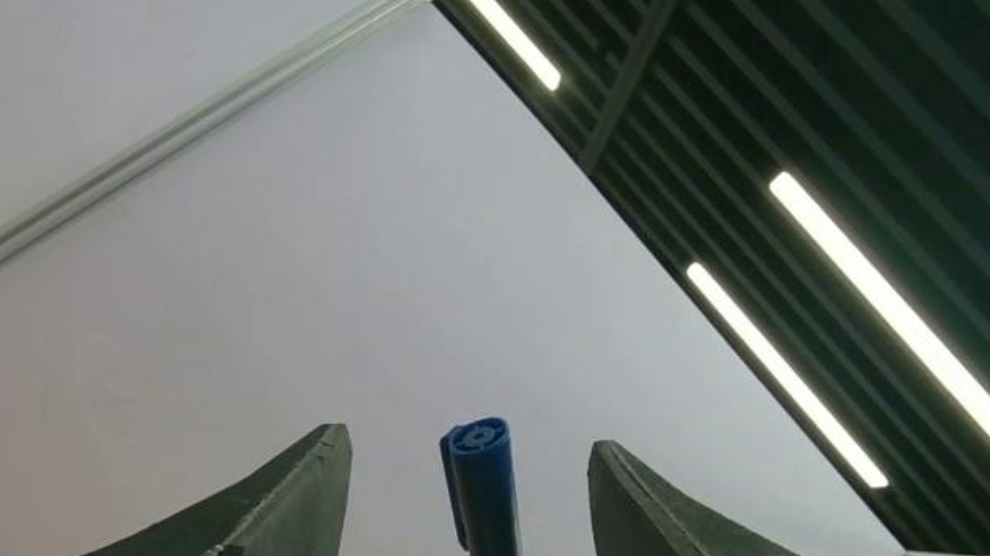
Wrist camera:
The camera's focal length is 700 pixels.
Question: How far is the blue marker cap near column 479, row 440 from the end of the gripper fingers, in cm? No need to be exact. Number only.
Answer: 3

